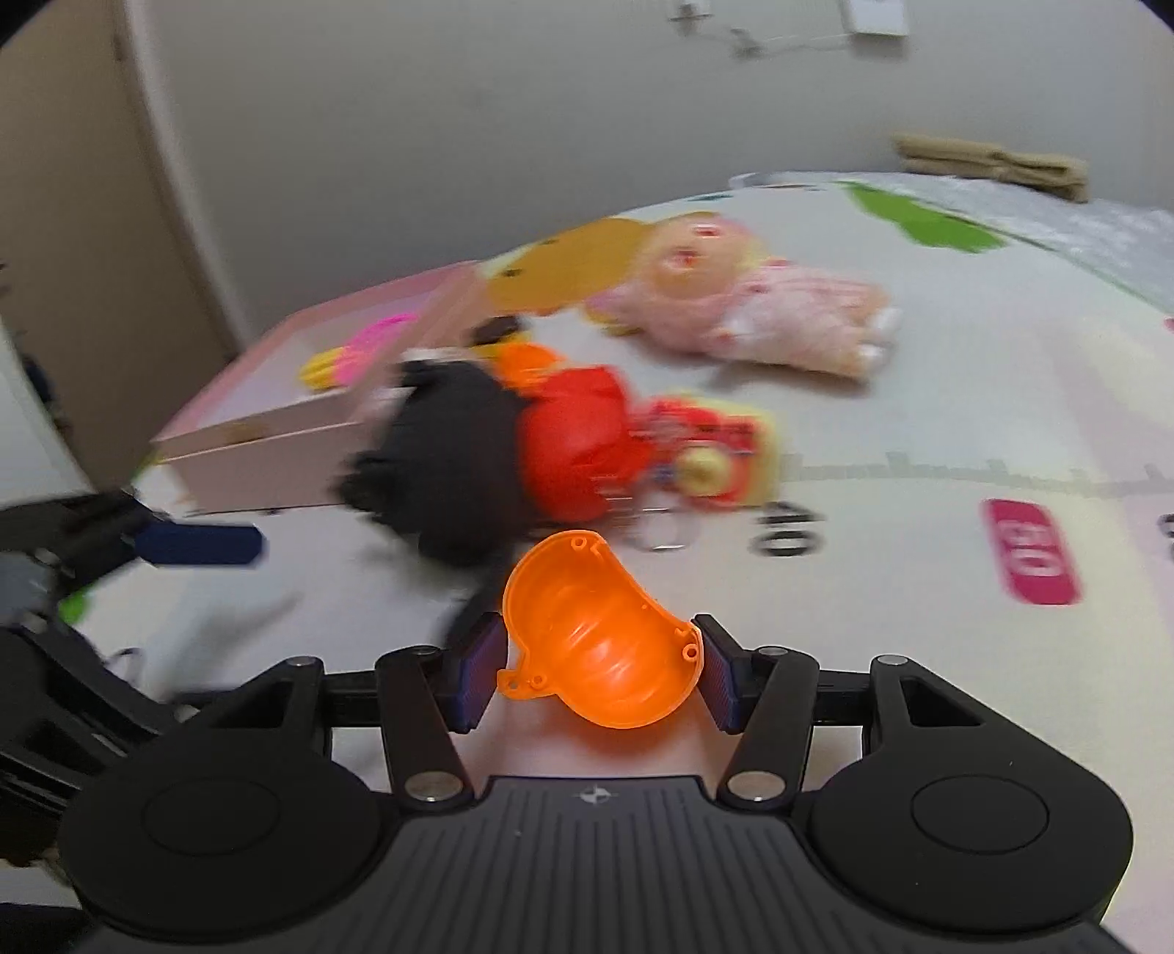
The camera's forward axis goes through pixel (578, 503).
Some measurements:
What would the coordinates of the orange plastic shell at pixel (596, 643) be in the camera's reference frame (x right, y down, z forward), in centimetres?
(0.0, 3.6, 13.1)
Relative to the camera, what is the 3D location of the black plush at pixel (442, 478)? Give three values in centimetres along the axes x right, y down, z forward.
(-5.5, -0.6, 19.0)
